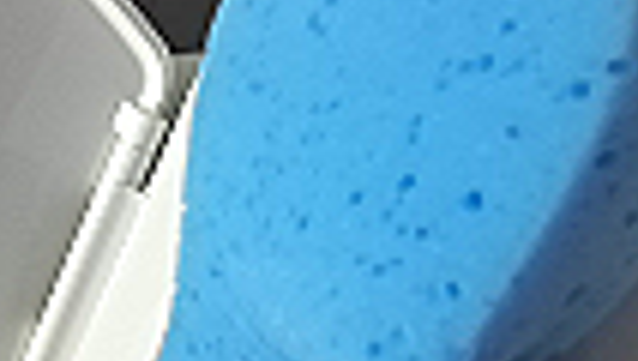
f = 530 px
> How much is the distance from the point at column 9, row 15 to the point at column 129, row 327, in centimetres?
17
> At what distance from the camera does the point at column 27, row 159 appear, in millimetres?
277
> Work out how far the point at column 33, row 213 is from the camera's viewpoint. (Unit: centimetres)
29
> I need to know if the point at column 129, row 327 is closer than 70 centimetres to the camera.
Yes.
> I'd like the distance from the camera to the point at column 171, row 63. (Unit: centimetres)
29
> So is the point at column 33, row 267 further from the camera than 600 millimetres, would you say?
No.
